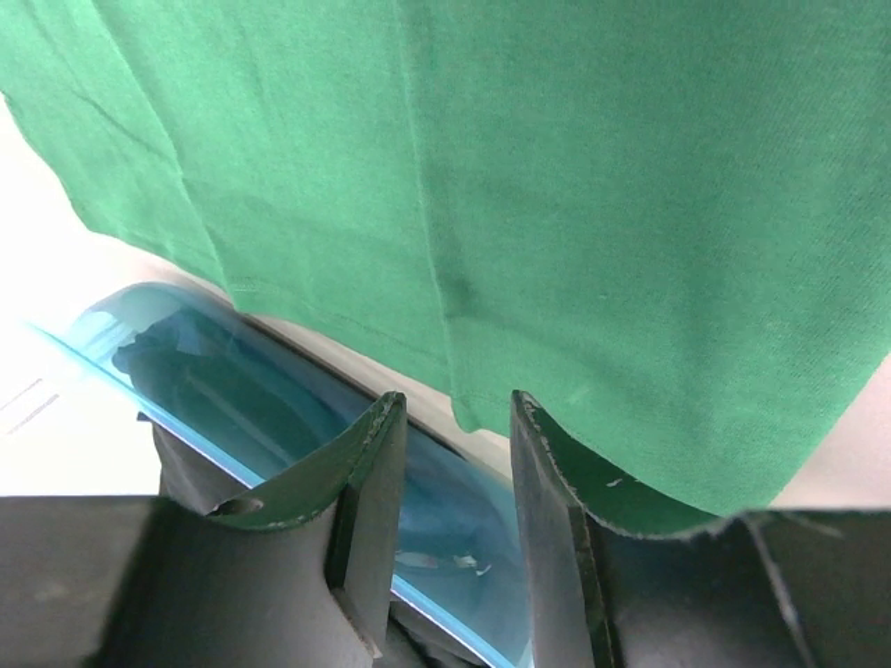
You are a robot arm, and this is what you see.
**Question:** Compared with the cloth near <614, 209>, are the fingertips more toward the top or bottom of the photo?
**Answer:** Bottom.

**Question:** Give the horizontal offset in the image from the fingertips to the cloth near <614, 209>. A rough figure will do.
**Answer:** Right: 0.04 m.

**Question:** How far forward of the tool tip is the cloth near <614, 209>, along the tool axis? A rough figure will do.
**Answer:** 0.02 m.

